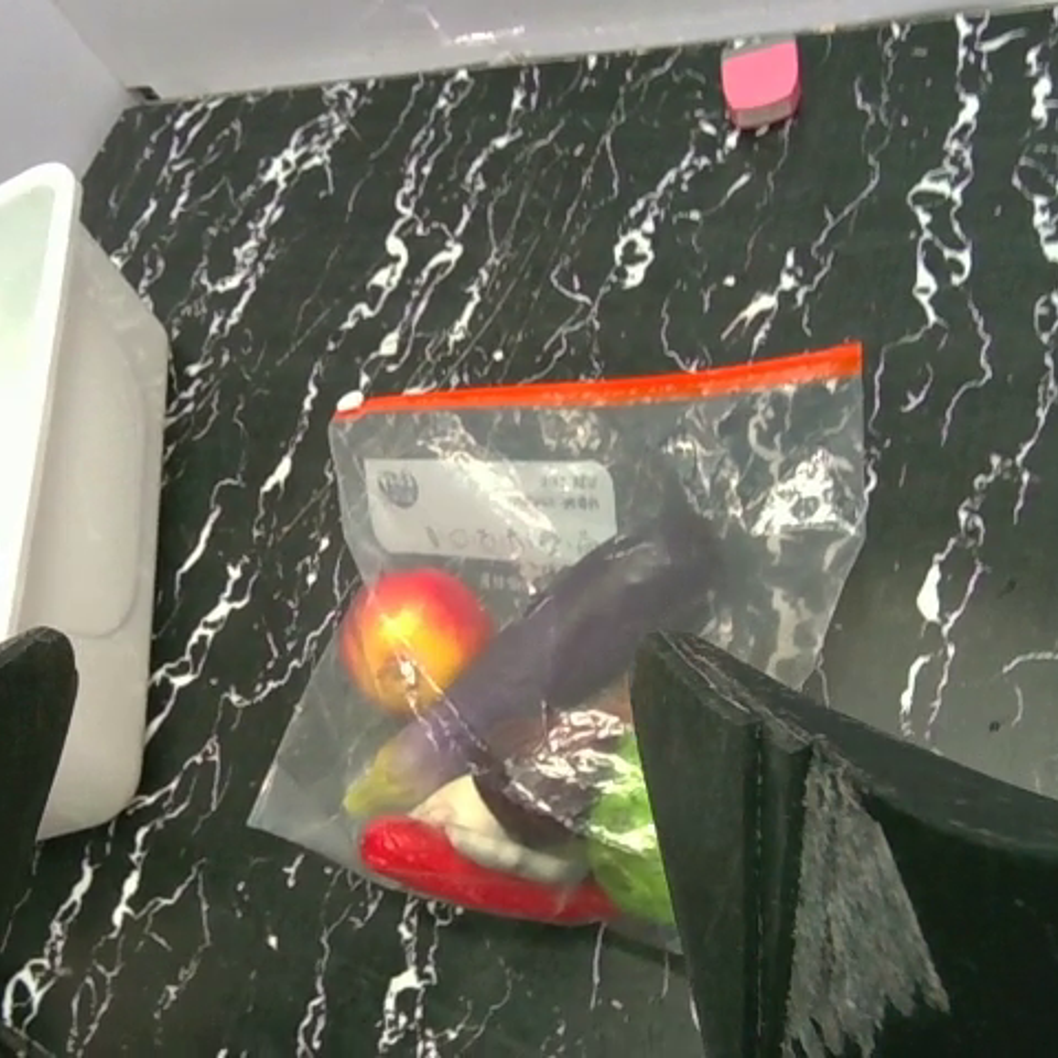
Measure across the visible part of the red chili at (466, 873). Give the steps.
Actual span ≈ 10.1 cm
Edge pixels: (363, 837), (602, 920)
Apparent span = √((602 - 363)² + (920 - 837)²) = 253 px
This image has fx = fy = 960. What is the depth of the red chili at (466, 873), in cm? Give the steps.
Depth = focal length · actual span / apparent span = 960 · 10.1 / 253 = 38.3 cm
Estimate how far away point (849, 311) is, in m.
0.484
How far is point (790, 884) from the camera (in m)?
0.094
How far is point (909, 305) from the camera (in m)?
0.471
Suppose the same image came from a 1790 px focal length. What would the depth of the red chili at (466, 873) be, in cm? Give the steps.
Depth = focal length · actual span / apparent span = 1790 · 10.1 / 253 = 71.5 cm
